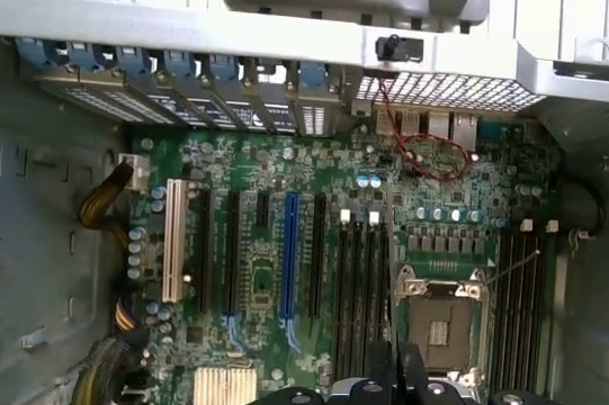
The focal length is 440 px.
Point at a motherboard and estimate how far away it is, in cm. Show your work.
Position in the image: (271, 246)
Edges: (134, 285), (507, 278)
Span in pixels = sqrt((507 - 134)**2 + (285 - 278)**2) = 373 px
Real span ~ 28.0 cm
Distance = focal length * real span / span in pixels = 440 * 28.0 / 373 = 33.0 cm
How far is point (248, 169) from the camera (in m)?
0.327
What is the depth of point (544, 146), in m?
0.348
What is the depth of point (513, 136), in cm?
34.2
